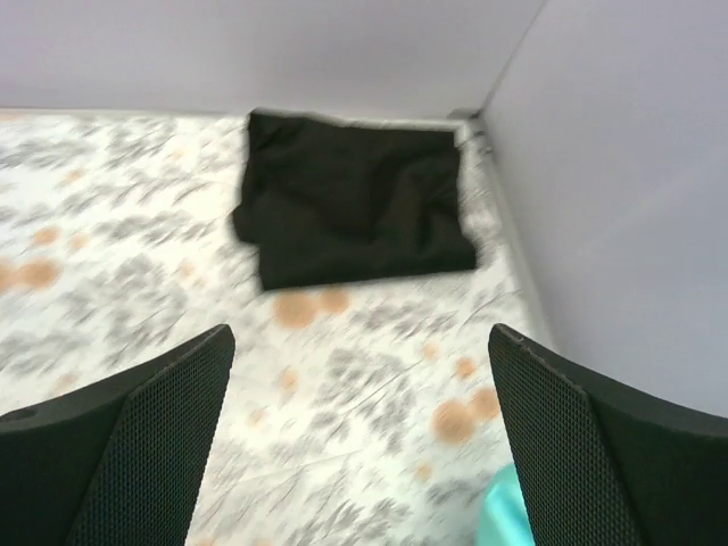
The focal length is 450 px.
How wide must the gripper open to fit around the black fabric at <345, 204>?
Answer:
22.5 cm
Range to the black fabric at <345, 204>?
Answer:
45.7 cm
